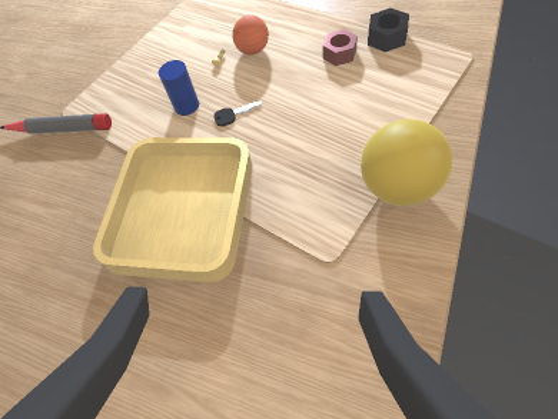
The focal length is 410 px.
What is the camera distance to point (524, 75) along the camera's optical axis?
1.508m

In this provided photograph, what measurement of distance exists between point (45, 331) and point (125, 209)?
123mm

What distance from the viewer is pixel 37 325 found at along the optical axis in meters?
0.325

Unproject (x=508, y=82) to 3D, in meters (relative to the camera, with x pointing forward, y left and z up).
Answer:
(1.500, -0.793, 0.440)

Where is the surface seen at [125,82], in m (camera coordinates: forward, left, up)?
(0.472, 0.180, 0.148)

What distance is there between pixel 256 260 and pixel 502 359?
95.4 cm

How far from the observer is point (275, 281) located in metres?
0.325

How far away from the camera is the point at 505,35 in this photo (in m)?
1.624

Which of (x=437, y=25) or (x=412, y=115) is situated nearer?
(x=412, y=115)

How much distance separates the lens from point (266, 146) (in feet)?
1.300

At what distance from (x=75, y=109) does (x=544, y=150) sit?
137.1 centimetres

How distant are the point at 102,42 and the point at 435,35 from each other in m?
0.400

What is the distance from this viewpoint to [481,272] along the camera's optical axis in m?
1.150

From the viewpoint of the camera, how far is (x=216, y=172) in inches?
15.07

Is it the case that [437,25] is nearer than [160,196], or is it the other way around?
[160,196]

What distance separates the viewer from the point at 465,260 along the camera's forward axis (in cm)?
117.2
